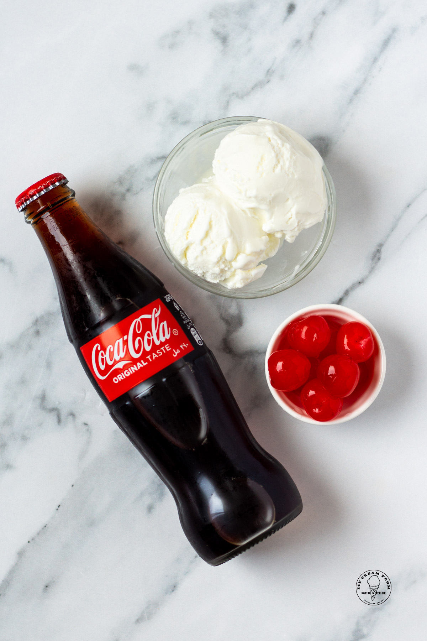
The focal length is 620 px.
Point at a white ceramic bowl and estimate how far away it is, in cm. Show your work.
Position in the image: (370, 388)
Opposite edges: (317, 305), (344, 422)
Span in pixels = sqrt((344 - 317)**2 + (422 - 305)**2) = 120 px
Physical span ~ 6.7 cm
Distance from the camera = focal length * physical span / span in pixels = 620 * 6.7 / 120 = 34.6 cm
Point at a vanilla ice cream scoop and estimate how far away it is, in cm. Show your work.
Position in the image: (272, 176)
Opposite edges: (231, 131), (315, 222)
Span in pixels = sqrt((315 - 231)**2 + (222 - 131)**2) = 124 px
Physical span ~ 6.3 cm
Distance from the camera = focal length * physical span / span in pixels = 620 * 6.3 / 124 = 31.5 cm
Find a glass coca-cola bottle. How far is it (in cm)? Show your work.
Position in the image: (160, 382)
Opposite edges: (35, 183), (259, 539)
Span in pixels = sqrt((259 - 35)**2 + (539 - 183)**2) = 421 px
Physical span ~ 22.4 cm
Distance from the camera = focal length * physical span / span in pixels = 620 * 22.4 / 421 = 33.0 cm
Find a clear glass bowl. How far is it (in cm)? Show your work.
Position in the image: (199, 168)
Opposite edges: (169, 153), (305, 275)
Span in pixels = sqrt((305 - 169)**2 + (275 - 153)**2) = 183 px
Physical span ~ 10.5 cm
Distance from the camera = focal length * physical span / span in pixels = 620 * 10.5 / 183 = 35.6 cm
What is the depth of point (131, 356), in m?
0.314
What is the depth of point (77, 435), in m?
0.383
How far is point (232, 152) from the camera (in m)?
0.312
